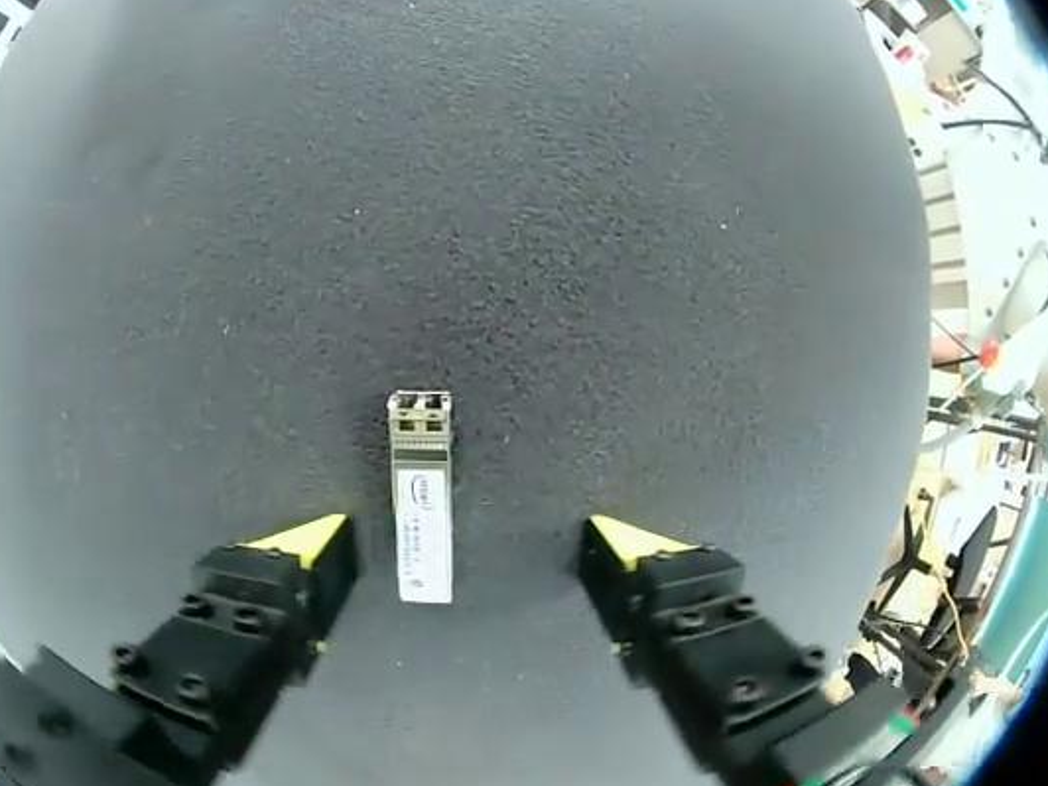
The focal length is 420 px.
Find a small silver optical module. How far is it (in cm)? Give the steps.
Pixel: (418, 414)
Opposite edges: (393, 496), (450, 496)
Size in pixels = 450 − 393 = 57 px
Physical size ≈ 1.3 cm
Depth = focal length × physical size ÷ size in pixels = 420 × 1.3 ÷ 57 = 9.6 cm
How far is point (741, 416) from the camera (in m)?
0.099
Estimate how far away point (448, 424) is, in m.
0.090
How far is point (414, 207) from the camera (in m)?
0.097
